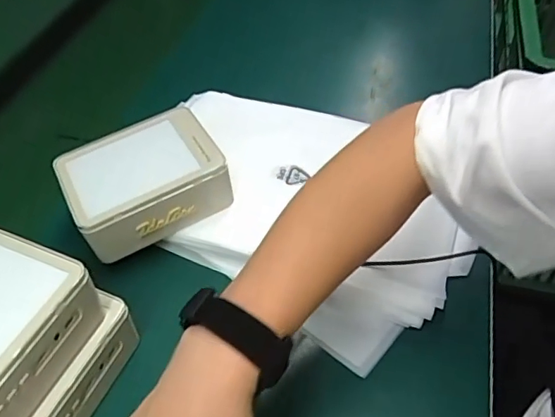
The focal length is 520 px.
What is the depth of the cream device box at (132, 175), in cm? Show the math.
Opposite edges: (72, 220), (223, 154)
True size ≈ 15.6 cm
Size in the image = sqrt((223 - 72)^2 + (220 - 154)^2) = 165 px
Distance from the camera = focal length * true size / size in the image = 520 * 15.6 / 165 = 49.2 cm
